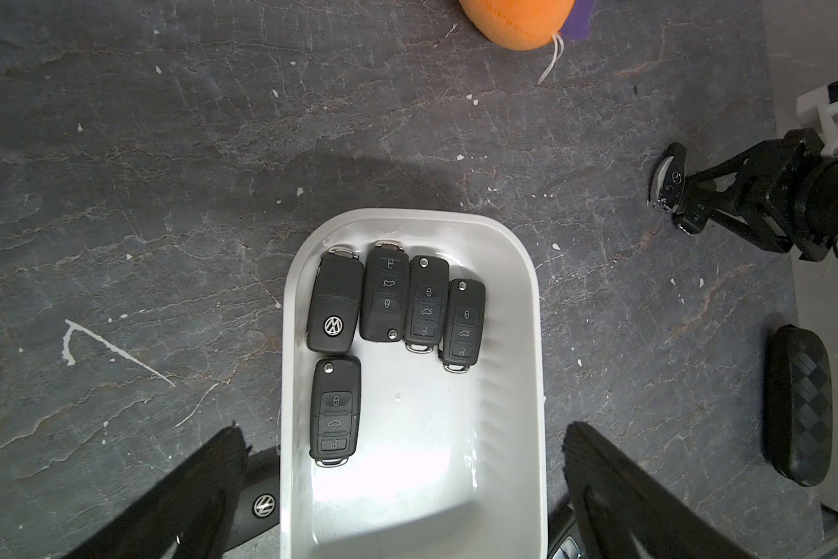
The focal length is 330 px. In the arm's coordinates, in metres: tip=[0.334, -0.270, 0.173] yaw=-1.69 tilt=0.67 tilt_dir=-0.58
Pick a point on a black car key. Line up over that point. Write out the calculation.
Black car key: pixel (334, 400)
Spot straight below the gripper: (337, 365)
Gap right in the image ≈ -0.002 m
Gap up in the image ≈ -0.020 m
Image right, in the arm's axes = (cos(yaw), sin(yaw)) = (cos(-1.69), sin(-1.69)) = (-0.119, -0.993)
Image up, in the arm's axes = (-sin(yaw), cos(yaw)) = (0.993, -0.119)
Move = gap right × image right + gap up × image up = -0.002 × (-0.119, -0.993) + (-0.020) × (0.993, -0.119) = (-0.020, 0.004) m
Target = tip + move = (0.334, -0.270) + (-0.020, 0.004) = (0.314, -0.266) m
Length of the move = √((-0.020)² + 0.004²) = 0.02040 m
Lined up to begin with (within 0.02 m)? 0.02040 ≥ 0.02, so no
